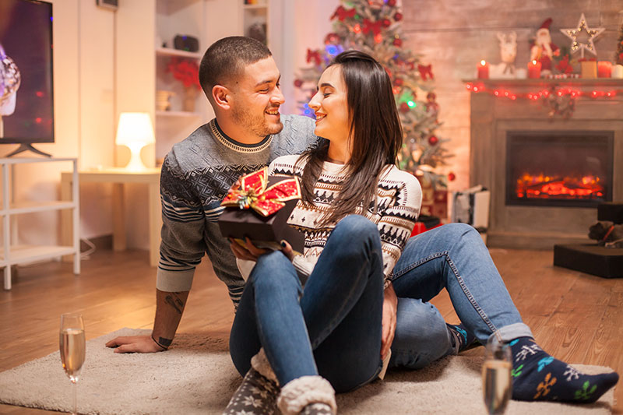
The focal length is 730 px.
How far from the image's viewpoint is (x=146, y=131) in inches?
188

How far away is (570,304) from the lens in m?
3.26

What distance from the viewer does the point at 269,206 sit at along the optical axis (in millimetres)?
1569

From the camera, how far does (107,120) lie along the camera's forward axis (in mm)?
5086

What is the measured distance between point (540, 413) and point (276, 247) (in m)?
0.74

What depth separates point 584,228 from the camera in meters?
5.33

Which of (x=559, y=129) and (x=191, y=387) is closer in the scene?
(x=191, y=387)

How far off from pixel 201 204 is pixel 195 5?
368cm

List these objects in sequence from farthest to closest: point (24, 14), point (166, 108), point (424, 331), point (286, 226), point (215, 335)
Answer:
point (166, 108)
point (24, 14)
point (215, 335)
point (424, 331)
point (286, 226)

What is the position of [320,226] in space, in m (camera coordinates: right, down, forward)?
(0.02, 0.05, 1.88)

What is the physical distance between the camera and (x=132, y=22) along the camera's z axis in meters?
5.02

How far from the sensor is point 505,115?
5492mm

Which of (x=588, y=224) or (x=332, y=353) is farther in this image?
(x=588, y=224)

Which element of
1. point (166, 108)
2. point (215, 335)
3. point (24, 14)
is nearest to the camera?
point (215, 335)

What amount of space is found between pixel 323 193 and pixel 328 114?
0.72ft

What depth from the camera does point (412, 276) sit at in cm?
201

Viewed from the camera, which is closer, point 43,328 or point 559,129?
point 43,328

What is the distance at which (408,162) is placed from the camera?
5.26 m

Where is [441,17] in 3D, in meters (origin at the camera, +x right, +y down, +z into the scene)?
(1.07, -1.56, 5.99)

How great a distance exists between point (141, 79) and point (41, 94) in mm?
828

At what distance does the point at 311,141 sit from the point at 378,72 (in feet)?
1.29

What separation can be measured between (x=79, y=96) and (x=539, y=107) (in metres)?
3.27

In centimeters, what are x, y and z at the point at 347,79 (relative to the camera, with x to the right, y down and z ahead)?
(10, -34, 196)
